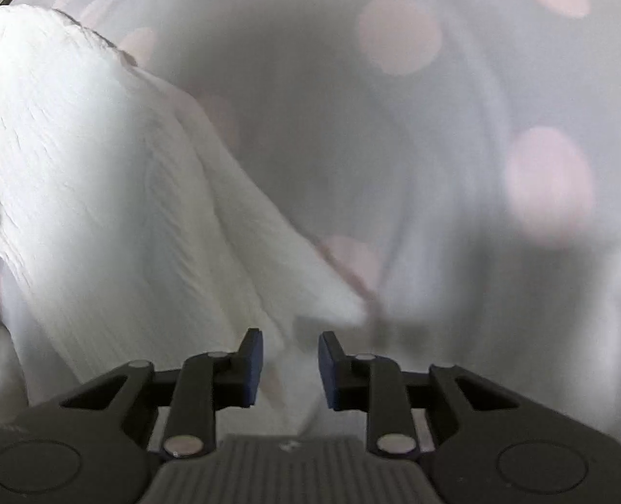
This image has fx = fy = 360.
- What's the depth to the white ribbed garment at (94,195) in mm?
- Approximately 248 mm.
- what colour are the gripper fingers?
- Black
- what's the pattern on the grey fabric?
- Pale pink polka dots
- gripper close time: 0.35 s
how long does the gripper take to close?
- It takes 0.35 s to close.
- Estimate the distance from the camera to pixel (42,183). Answer in mm.
- Approximately 264 mm.
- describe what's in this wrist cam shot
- A black two-fingered gripper is over a piece of white textured fabric lying on grey cloth with pale pink dots.
